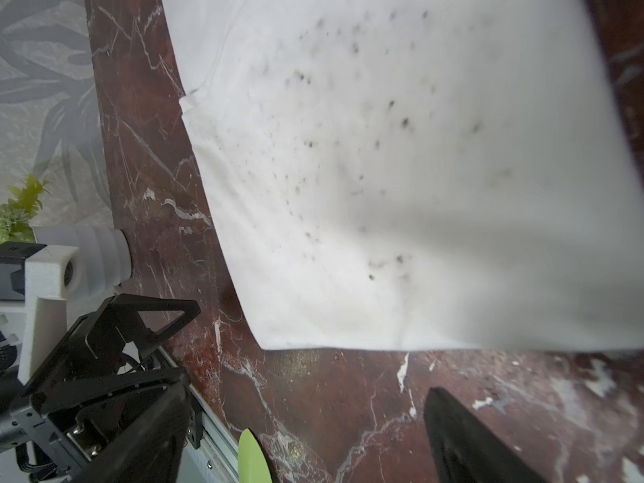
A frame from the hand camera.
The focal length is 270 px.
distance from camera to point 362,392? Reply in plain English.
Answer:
0.173 m from the camera.
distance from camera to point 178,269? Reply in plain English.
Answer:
0.335 m from the camera.
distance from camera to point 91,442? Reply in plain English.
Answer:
0.168 m from the camera.
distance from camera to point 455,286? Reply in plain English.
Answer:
0.119 m from the camera.
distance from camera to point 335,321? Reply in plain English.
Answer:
0.161 m from the camera.
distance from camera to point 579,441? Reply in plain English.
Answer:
0.109 m from the camera.
